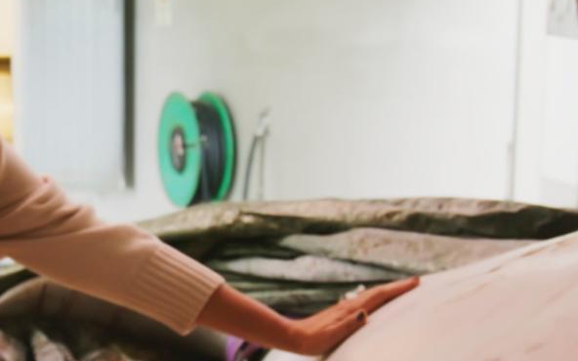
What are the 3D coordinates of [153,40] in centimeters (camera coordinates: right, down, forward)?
(-47, -48, 489)

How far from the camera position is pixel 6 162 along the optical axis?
1.86 meters

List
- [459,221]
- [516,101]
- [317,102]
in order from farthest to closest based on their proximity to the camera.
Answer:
[317,102] → [516,101] → [459,221]

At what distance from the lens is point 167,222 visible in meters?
2.88

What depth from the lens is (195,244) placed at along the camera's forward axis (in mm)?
2806

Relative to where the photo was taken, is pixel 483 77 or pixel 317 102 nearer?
pixel 483 77

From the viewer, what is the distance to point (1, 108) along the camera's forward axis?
525 cm

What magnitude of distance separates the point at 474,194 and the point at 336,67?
74 centimetres

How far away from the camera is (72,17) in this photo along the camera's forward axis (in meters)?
4.88

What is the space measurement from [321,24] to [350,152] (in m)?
0.39

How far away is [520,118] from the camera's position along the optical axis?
10.5 feet

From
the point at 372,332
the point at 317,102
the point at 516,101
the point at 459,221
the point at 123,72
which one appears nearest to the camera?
the point at 372,332

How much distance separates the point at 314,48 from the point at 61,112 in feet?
4.10

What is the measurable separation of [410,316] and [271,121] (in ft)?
8.78

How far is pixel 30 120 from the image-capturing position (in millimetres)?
4882

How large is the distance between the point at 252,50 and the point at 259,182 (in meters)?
0.40

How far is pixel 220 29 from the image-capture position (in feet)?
14.8

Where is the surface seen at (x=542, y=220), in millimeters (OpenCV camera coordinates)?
(443, 72, 2533)

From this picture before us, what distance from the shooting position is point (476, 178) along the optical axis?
10.9 feet

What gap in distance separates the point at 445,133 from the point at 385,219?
88 centimetres

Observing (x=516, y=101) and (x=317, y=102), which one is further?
(x=317, y=102)

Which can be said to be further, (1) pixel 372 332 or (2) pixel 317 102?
(2) pixel 317 102

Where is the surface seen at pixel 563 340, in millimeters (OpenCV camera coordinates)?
(244, 143, 1281)
